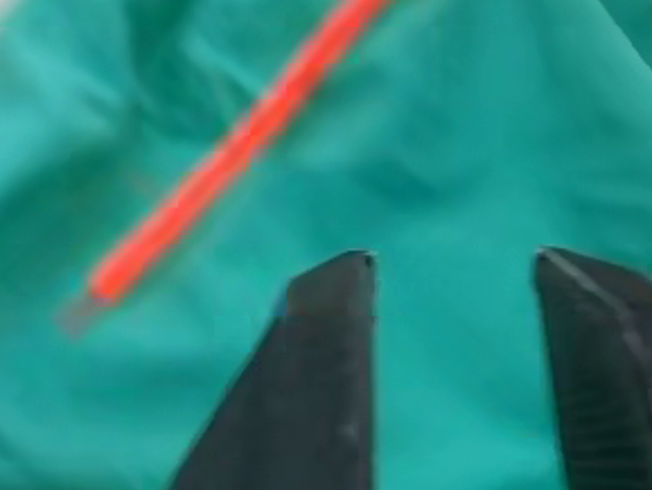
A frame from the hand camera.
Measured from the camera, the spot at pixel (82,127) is 9 in away.
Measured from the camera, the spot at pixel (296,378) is 3 in away.
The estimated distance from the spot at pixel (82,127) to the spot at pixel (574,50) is 5 in.
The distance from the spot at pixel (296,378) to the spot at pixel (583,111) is 7 in.
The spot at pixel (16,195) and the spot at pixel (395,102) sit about 4 in from each other.
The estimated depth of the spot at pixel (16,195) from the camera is 8 in.
